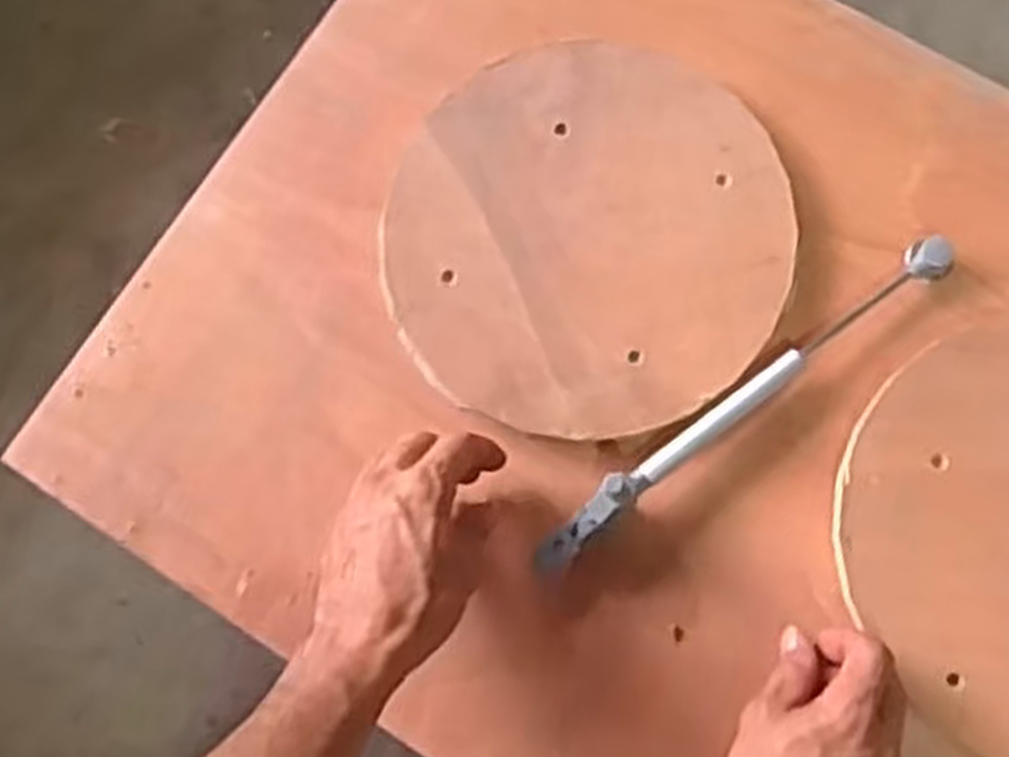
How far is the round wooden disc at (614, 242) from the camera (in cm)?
72.8
